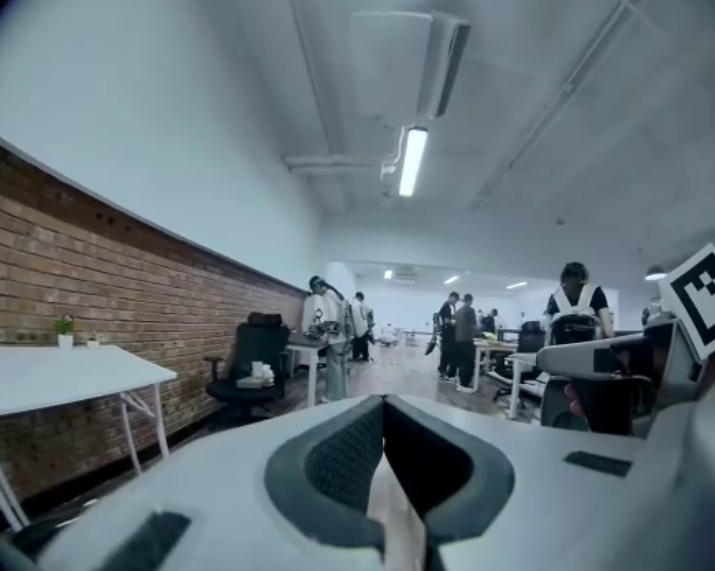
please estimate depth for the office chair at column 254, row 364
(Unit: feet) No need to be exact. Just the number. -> 5
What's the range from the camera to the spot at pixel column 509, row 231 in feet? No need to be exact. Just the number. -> 12
